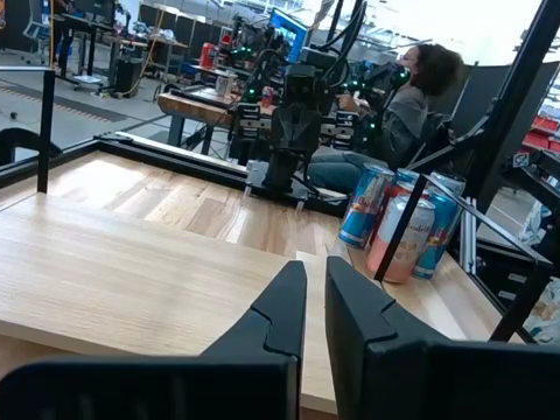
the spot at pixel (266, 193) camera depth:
755 millimeters
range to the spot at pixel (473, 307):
561 millimeters
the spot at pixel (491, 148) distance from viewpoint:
726 millimeters
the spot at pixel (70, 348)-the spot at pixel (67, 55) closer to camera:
The spot at pixel (70, 348)
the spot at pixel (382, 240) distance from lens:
567 millimeters
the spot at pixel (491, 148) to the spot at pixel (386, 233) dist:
334 millimeters
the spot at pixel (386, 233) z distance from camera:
560 millimeters
